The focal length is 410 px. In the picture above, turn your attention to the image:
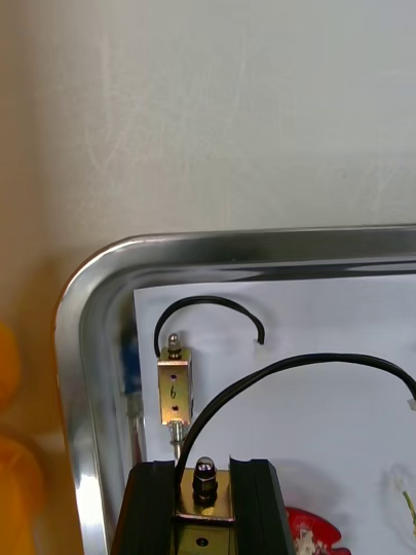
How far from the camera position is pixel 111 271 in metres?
0.144

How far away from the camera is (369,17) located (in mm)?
161

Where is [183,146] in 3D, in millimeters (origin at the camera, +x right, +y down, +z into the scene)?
(-10, -53, 165)

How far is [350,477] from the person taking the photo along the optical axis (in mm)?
200

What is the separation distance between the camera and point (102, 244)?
17.0cm

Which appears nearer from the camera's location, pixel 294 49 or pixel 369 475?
pixel 294 49

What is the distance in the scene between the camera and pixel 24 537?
180 millimetres

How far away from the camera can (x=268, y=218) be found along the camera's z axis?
17.3cm

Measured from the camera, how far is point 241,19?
0.516ft

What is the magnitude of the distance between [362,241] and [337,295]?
0.131 ft

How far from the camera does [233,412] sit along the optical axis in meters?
0.188

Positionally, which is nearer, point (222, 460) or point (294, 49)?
point (294, 49)

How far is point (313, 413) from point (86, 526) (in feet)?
0.366

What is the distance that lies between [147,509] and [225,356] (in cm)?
10.2

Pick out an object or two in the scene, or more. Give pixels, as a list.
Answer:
- black cable (308, 361)

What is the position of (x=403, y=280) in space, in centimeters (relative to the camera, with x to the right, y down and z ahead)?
(8.8, 0.1, 18.1)
